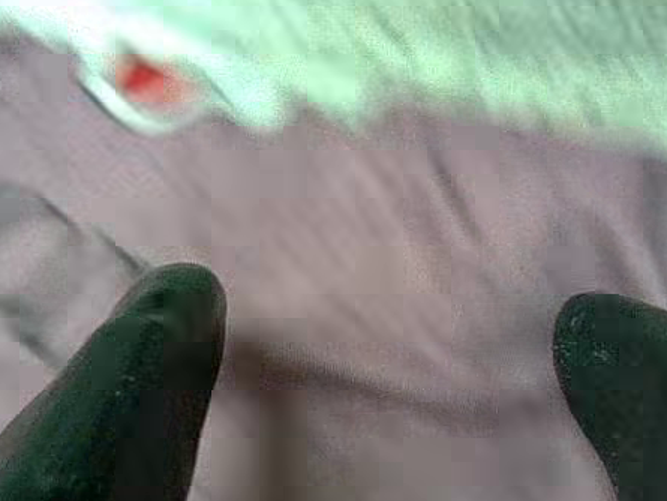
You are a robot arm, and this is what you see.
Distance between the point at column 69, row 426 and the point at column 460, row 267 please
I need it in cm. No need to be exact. 10 centimetres.
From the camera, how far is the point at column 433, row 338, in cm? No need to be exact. 13 centimetres.
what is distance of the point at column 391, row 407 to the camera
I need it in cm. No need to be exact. 12 centimetres.
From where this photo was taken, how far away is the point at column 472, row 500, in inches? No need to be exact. 4 inches.
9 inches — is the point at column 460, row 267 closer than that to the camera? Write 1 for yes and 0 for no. 1
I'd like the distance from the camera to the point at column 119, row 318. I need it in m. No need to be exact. 0.08 metres.
